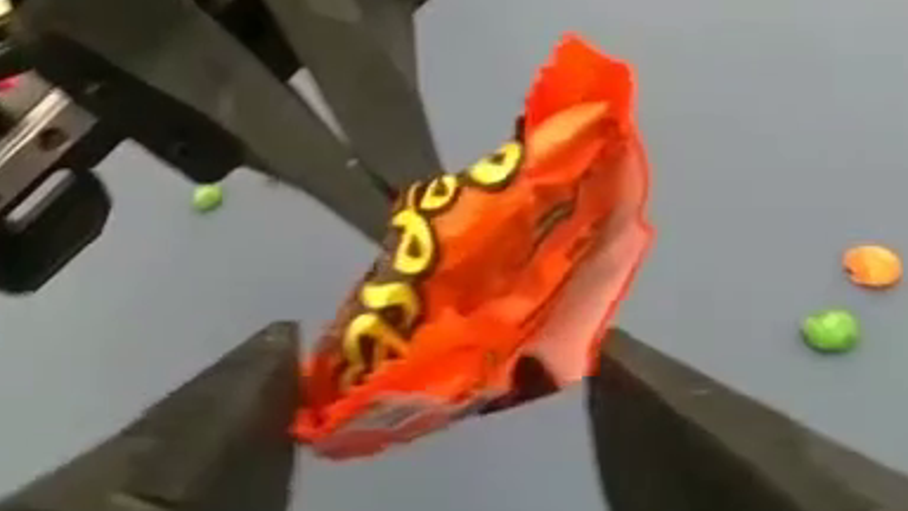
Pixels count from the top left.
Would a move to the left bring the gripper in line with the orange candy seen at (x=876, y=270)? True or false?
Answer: False.
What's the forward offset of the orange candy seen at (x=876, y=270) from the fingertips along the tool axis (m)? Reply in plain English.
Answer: Looking down the gripper's axis, the fingertips are behind the orange candy seen at (x=876, y=270) by 0.131 m.
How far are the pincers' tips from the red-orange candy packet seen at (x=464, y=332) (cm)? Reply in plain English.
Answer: Straight-line range from the fingertips to the red-orange candy packet seen at (x=464, y=332): 1.7 cm.
